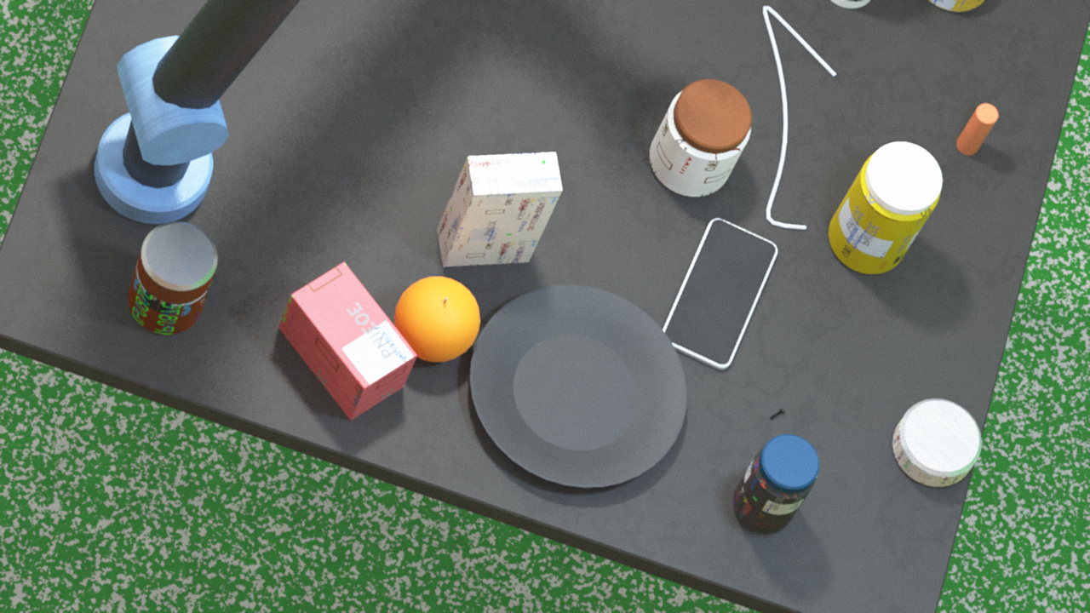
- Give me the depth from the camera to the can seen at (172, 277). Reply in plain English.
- It's 4.47 metres away.
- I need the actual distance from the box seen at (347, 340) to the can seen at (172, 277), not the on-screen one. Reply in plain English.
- The distance is about 0.18 metres.
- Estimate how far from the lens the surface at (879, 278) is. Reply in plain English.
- That's 4.75 metres.
